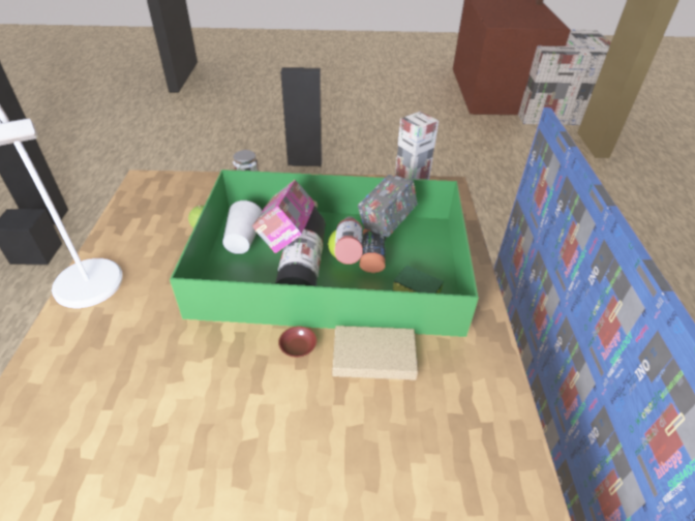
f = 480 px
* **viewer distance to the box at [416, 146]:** 1.272 meters
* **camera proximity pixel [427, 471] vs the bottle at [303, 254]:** pixel [427, 471]
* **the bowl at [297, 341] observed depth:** 0.985 meters
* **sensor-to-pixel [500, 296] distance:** 1.095 meters
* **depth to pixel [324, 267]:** 1.149 meters
